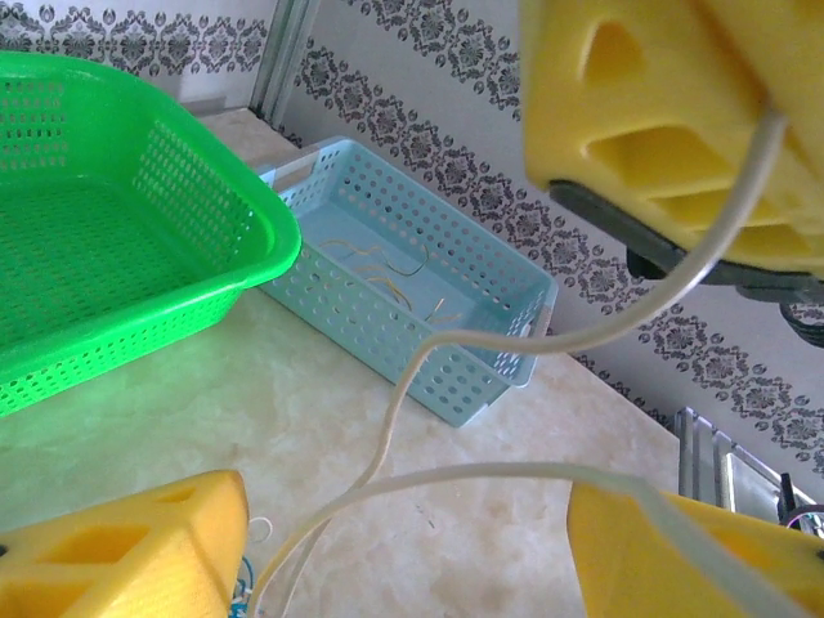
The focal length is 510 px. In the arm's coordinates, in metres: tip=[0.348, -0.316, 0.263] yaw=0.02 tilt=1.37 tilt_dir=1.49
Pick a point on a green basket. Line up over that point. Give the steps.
Green basket: at (138, 225)
Where the gripper would land: (407, 498)
Gap right in the image ≈ -0.155 m
Gap up in the image ≈ 0.338 m
Image right, in the arm's axes = (cos(yaw), sin(yaw)) = (cos(0.02), sin(0.02)) = (1.000, 0.020)
Image up, in the arm's axes = (-sin(yaw), cos(yaw)) = (-0.020, 1.000)
Move = gap right × image right + gap up × image up = -0.155 × (1.000, 0.020) + 0.338 × (-0.020, 1.000) = (-0.162, 0.335) m
Goal = tip + move = (0.348, -0.316) + (-0.162, 0.335) = (0.186, 0.019) m
Distance to move = √((-0.162)² + 0.335²) = 0.372 m
Lined up already (within 0.02 m)? 0.372 ≥ 0.02, so no
